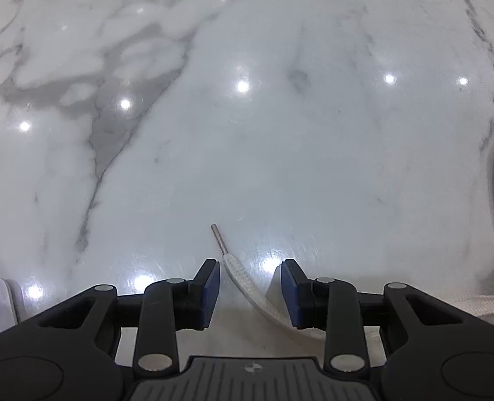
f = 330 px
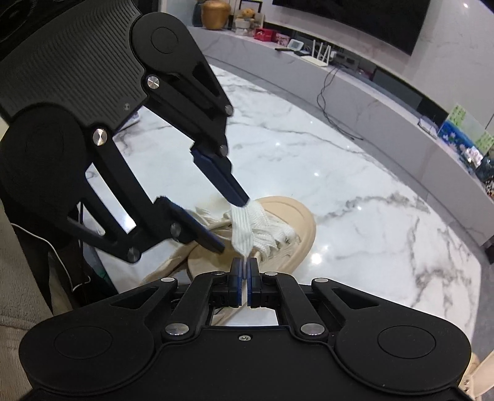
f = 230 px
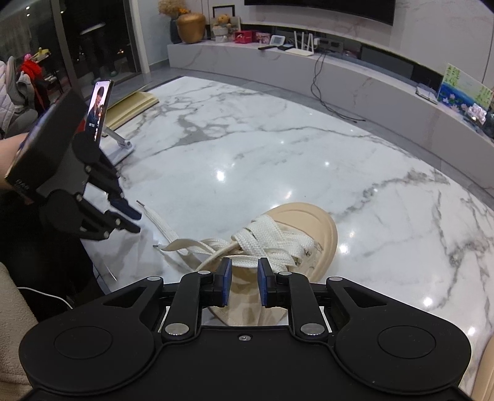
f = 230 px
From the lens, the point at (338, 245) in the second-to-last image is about 32.6 cm away.
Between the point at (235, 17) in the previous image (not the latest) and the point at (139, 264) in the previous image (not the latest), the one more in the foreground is the point at (139, 264) in the previous image (not the latest).
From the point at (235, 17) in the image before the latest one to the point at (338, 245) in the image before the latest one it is 238.7 cm.
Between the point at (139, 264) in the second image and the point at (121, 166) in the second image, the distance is 20.8 cm.
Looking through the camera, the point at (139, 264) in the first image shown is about 17.0 cm away.
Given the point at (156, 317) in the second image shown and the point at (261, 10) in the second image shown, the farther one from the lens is the point at (261, 10) in the second image shown.
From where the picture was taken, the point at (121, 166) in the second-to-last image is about 8.8 cm away.
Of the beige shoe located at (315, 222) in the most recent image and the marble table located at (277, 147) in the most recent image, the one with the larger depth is the marble table.
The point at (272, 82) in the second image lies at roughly 169.5 cm from the camera.
